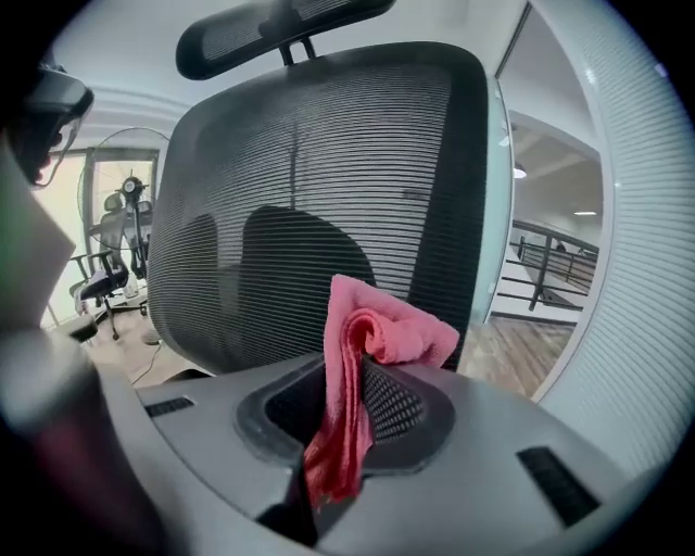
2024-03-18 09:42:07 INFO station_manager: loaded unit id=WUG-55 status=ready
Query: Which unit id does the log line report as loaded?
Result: WUG-55
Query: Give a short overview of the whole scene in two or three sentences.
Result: A fisheye view shows a folded pink cloth standing upright against black textured parts on a grey surface, with the back of a large black office chair right behind it. To the left are a fan and another office chair near a bright window or door. To the right, an opening shows a wood-look floor and a dark railing.
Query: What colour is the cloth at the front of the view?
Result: Pink
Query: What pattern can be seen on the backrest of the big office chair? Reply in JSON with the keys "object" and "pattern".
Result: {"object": "office chair backrest", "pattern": "fine horizontal lines"}
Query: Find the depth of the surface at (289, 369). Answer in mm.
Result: 76 mm
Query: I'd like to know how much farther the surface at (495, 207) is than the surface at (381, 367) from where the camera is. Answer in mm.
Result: 878 mm
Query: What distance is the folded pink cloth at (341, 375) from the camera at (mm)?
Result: 92 mm
